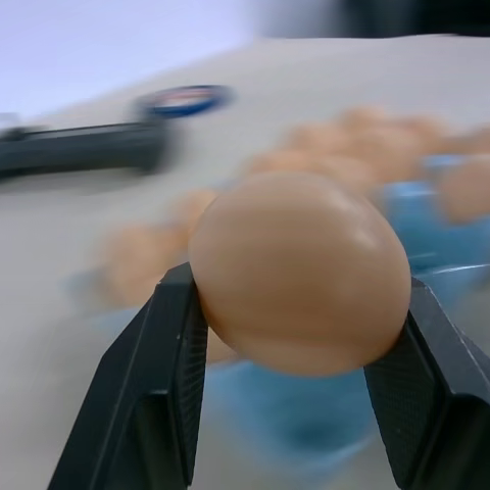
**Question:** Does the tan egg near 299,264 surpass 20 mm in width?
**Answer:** Yep

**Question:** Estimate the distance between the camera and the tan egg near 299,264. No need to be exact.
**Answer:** 70 mm

